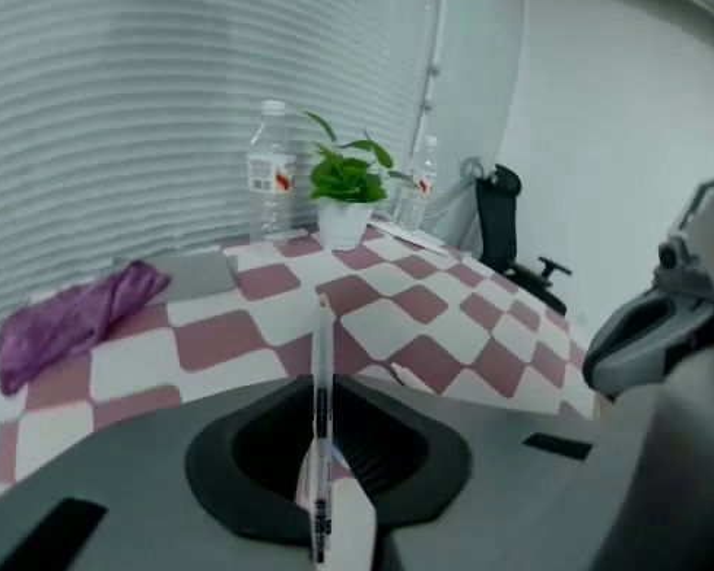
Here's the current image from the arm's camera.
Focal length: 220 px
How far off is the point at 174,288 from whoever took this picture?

22.5 centimetres

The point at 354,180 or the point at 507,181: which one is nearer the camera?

the point at 354,180

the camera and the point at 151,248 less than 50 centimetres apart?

yes

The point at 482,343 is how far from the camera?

29.4 centimetres

